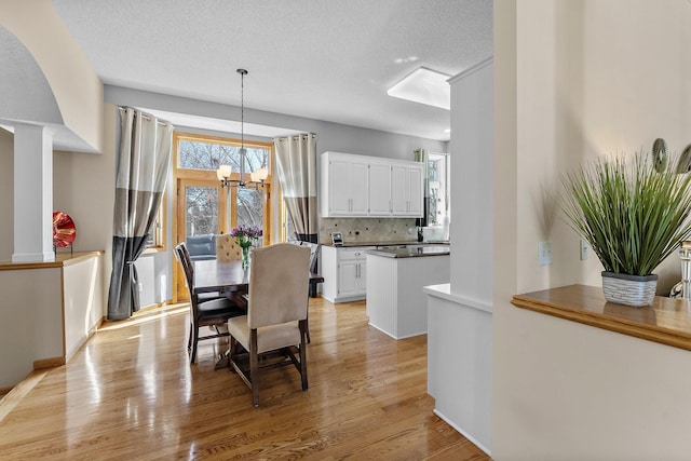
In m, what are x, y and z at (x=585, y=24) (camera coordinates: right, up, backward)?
(1.15, 0.99, -1.49)

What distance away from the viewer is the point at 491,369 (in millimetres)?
1528

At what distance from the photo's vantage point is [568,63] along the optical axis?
1449 millimetres

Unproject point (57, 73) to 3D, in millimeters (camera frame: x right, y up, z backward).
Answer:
(-2458, 1337, -2668)

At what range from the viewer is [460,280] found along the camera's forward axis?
1875mm

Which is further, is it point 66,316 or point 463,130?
point 66,316

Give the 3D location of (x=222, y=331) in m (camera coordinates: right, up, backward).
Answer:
(-1.38, -1.15, -3.53)

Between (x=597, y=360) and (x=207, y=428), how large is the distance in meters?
2.03

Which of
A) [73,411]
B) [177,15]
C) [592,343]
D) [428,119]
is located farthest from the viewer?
[428,119]

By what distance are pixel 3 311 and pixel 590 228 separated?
4090 millimetres

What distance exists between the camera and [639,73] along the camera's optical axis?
1.73 meters

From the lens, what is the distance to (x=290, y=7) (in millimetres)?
2434

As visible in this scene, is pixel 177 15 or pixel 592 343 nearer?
pixel 592 343

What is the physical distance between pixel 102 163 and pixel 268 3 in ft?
9.66

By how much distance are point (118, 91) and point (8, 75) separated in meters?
1.56

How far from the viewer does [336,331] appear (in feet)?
11.6

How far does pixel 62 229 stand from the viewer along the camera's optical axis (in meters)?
3.50

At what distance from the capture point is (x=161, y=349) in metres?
3.05

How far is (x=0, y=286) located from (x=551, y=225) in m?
3.97

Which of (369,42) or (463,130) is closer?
(463,130)

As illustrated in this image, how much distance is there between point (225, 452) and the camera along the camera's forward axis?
1690mm

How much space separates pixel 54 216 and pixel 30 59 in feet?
5.77

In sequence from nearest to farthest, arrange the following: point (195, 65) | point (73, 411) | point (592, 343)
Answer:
point (592, 343) → point (73, 411) → point (195, 65)
